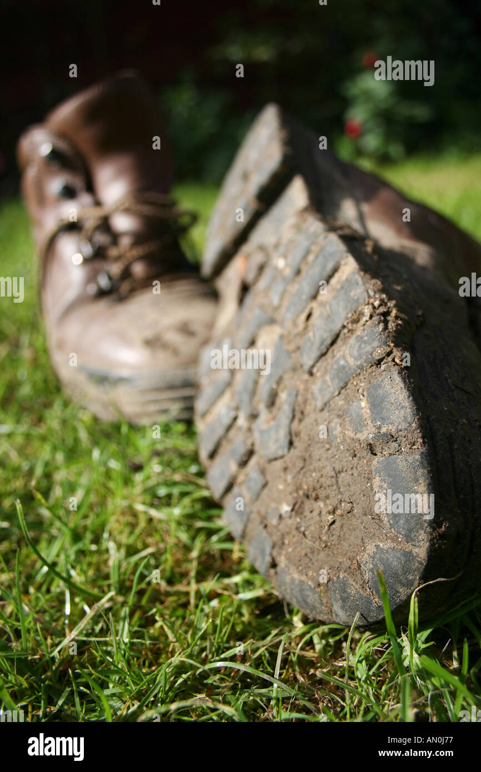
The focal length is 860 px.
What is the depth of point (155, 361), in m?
0.469
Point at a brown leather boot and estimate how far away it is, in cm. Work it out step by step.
Position in the image: (114, 254)
Opposite edges: (85, 90), (141, 421)
Size in the image = √((141 − 85)² + (421 − 90)²) = 336 px
Real size ≈ 21.0 cm
Depth = focal length × real size ÷ size in the image = 860 × 21.0 ÷ 336 = 53.8 cm
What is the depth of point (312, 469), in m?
0.357
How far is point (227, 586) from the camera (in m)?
0.392
